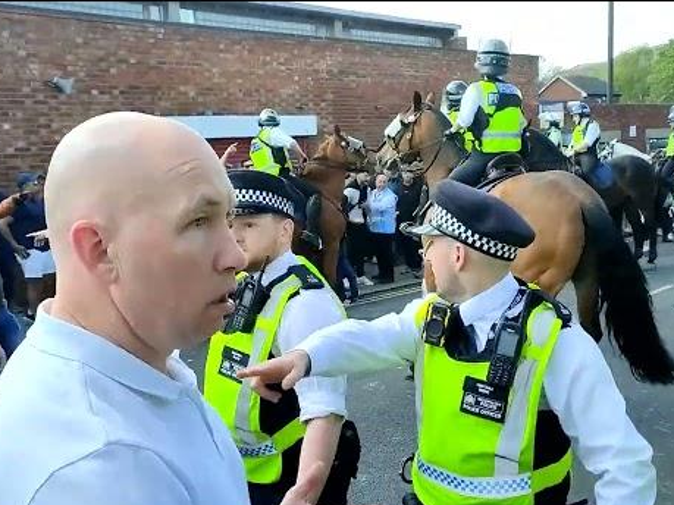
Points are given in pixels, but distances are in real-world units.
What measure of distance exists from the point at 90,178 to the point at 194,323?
233 millimetres

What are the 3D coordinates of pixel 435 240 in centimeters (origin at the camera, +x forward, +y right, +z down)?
(210, 28, -4)

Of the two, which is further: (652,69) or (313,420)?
(652,69)

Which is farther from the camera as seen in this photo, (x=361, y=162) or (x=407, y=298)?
(x=407, y=298)

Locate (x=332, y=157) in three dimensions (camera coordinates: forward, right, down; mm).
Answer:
(7740, -43, -993)

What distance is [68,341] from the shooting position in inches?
36.7

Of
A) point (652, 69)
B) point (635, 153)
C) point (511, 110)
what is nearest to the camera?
point (511, 110)

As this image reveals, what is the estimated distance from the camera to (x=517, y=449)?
184 cm

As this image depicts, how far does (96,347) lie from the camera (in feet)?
3.04

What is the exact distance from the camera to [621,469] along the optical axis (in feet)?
5.49

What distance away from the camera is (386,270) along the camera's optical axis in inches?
411

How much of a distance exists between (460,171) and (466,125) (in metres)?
0.52

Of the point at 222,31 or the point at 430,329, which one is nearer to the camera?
the point at 430,329

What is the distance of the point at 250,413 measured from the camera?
224cm

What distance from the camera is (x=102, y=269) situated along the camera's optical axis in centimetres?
95

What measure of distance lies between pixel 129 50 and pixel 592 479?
8928 mm

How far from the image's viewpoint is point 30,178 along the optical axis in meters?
8.48

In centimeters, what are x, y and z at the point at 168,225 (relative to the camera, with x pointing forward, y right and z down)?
(94, -21, -3)

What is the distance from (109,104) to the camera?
1041 cm

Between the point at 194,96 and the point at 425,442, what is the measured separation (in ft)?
33.0

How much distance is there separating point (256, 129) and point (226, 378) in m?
9.44

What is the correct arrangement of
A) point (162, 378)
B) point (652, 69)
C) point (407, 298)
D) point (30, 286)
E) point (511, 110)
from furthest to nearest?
point (652, 69), point (407, 298), point (30, 286), point (511, 110), point (162, 378)

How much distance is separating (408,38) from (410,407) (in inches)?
410
